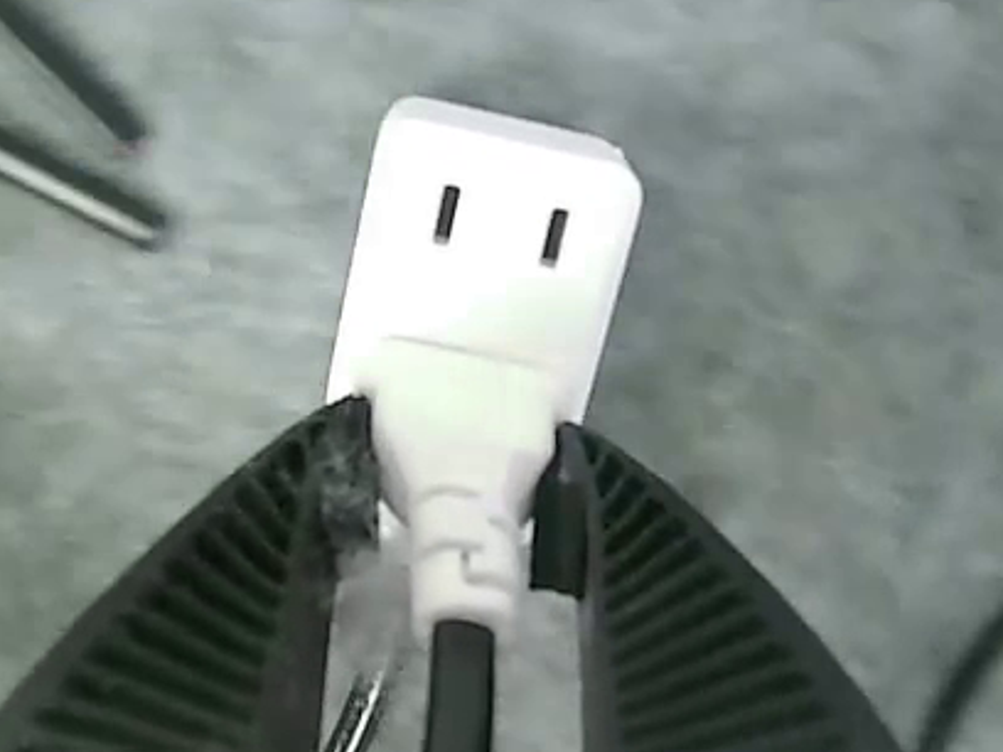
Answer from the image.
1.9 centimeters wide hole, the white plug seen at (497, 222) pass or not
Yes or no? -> No.
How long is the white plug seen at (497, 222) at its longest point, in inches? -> It's 2.0 inches long.
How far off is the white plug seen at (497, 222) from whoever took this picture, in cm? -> It's roughly 12.2 centimeters from the lens.
